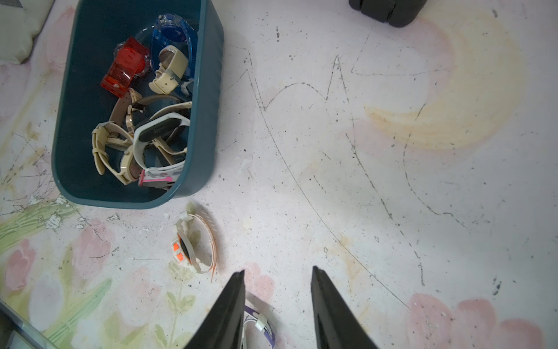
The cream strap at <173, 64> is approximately 27 millimetres in width.
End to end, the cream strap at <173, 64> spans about 53 millimetres.
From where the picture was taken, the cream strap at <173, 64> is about 208 millimetres away.
